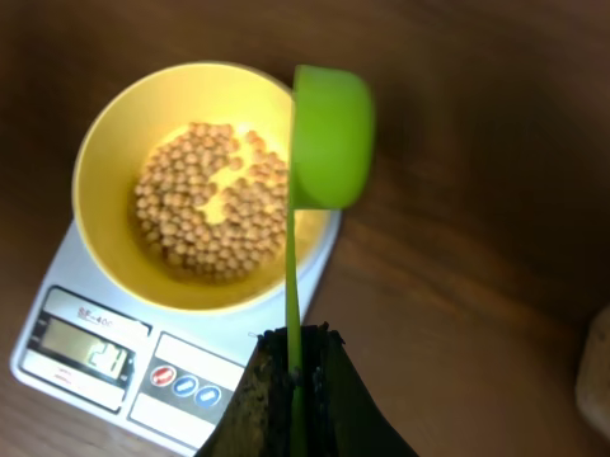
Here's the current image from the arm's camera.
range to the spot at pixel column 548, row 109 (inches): 12
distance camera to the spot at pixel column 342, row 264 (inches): 11
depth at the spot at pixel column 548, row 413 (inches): 10
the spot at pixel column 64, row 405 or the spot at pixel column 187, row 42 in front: spot at pixel column 64, row 405
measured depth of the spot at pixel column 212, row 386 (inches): 9
